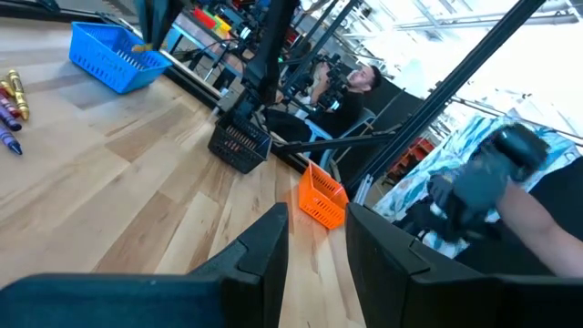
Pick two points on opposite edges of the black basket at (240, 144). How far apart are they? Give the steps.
True size ≈ 10.4 cm
Edges: (216, 127), (266, 160)
Size in pixels = √((266 - 216)² + (160 - 127)²) = 60 px
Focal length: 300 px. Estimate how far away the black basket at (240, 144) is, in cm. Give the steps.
Distance from the camera = focal length · true size / size in pixels = 300 · 10.4 / 60 = 52.0 cm
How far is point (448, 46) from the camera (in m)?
3.745
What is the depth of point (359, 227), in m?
0.087
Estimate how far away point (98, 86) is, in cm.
45.6
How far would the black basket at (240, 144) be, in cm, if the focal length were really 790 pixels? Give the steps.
Distance from the camera = focal length · true size / size in pixels = 790 · 10.4 / 60 = 136.9 cm
